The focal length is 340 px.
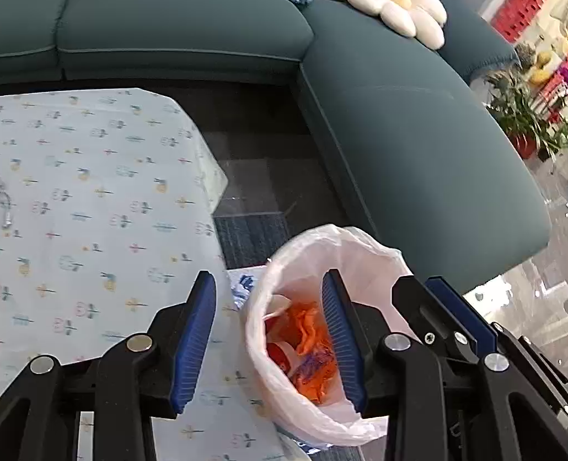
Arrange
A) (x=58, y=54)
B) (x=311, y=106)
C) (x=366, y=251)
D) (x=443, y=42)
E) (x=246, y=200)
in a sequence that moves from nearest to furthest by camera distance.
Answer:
(x=366, y=251)
(x=58, y=54)
(x=311, y=106)
(x=246, y=200)
(x=443, y=42)

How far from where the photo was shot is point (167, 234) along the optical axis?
14.24 inches

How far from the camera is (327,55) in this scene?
83.7 cm

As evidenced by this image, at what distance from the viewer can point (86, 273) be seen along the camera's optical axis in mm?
305

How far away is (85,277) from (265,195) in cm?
74.1

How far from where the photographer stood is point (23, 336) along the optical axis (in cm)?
24.6

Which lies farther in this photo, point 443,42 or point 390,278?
point 443,42

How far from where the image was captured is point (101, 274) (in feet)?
1.020

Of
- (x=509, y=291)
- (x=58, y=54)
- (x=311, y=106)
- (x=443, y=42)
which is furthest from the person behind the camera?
(x=509, y=291)

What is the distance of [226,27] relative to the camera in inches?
29.64

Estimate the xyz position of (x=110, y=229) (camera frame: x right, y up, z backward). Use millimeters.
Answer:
(-189, -3, -337)

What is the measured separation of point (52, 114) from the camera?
0.369 m

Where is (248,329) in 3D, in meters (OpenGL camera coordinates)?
(-0.033, -0.095, -0.314)

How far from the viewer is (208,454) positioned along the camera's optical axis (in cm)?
26.7

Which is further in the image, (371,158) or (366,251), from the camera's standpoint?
(371,158)

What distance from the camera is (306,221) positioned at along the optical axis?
1016 mm

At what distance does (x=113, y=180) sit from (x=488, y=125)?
109.8 centimetres

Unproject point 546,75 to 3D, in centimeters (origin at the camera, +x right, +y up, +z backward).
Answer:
(202.8, 108.4, -180.2)

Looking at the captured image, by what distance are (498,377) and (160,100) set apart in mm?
508

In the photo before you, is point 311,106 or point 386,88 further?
point 311,106

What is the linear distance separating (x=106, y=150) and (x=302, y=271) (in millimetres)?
306

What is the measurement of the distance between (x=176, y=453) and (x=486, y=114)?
1.256 m

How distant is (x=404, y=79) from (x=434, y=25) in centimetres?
52.1
